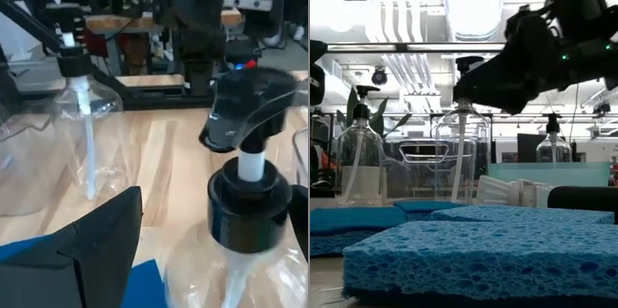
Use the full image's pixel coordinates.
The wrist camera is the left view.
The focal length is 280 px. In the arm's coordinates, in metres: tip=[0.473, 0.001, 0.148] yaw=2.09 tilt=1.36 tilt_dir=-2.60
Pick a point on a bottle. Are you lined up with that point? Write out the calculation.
Bottle: pixel (245, 249)
Spot straight below the gripper: (222, 200)
Gap right in the picture: about 0.007 m
Gap up in the picture: about -0.018 m
Picture right, in the arm's axes = (cos(yaw), sin(yaw)) = (cos(2.09), sin(2.09)) = (-0.496, 0.868)
Picture up, in the arm's axes = (-sin(yaw), cos(yaw)) = (-0.868, -0.496)
Move = gap right * picture right + gap up * picture up = 0.007 * (-0.496, 0.868) + (-0.018) * (-0.868, -0.496) = (0.012, 0.015) m
Target = tip + move = (0.473, 0.001) + (0.012, 0.015) = (0.485, 0.016) m
Length of the move = sqrt(0.012^2 + 0.015^2) = 0.019 m
Lined up (within 0.02 m)? 0.019 < 0.02, so yes
